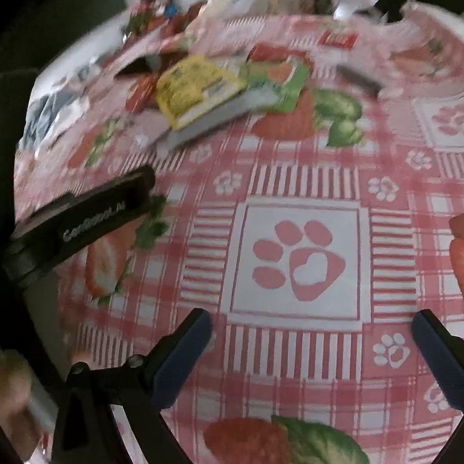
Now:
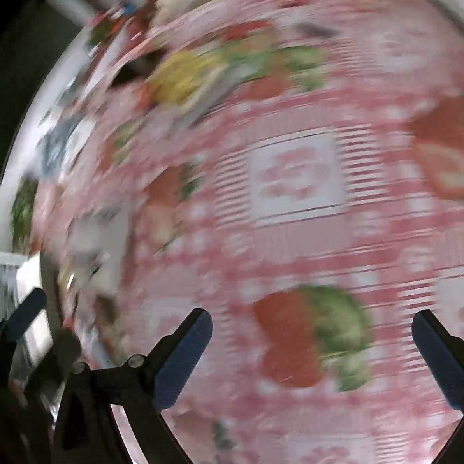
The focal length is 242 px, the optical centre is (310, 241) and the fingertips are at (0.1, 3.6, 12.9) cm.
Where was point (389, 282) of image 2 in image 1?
[402, 423]
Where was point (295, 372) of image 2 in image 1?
out of view
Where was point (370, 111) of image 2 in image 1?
[410, 195]
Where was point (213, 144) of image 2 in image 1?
[202, 181]
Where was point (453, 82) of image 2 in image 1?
out of view
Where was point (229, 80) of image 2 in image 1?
[242, 105]
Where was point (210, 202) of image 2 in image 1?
[174, 262]
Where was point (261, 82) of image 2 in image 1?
[281, 119]
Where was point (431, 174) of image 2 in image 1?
out of view
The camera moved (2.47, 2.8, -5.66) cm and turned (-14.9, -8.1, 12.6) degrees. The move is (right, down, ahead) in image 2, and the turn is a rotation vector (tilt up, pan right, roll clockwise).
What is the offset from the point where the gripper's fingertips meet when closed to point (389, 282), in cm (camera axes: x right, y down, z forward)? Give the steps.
In image 1: (402, 423)
Lens distortion: too large to triangulate
Depth ≈ 16.4 cm
Right of the camera ≈ 5.6 cm
Down from the camera ≈ 2.9 cm
From the fingertips = (right, down, depth) − fingertips = (5.6, 2.9, 16.4) − (0.1, 3.6, 12.9) = (5.5, -0.7, 3.5) cm
Between the fingers? no
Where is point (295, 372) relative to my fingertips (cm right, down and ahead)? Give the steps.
In image 1: out of view, so can't triangulate
Depth ≈ 16.9 cm
Right of the camera ≈ -1.2 cm
Down from the camera ≈ 10.2 cm
From the fingertips = (right, down, depth) − fingertips = (-1.2, 10.2, 16.9) − (0.1, 3.6, 12.9) = (-1.3, 6.6, 4.0) cm
Between the fingers? no
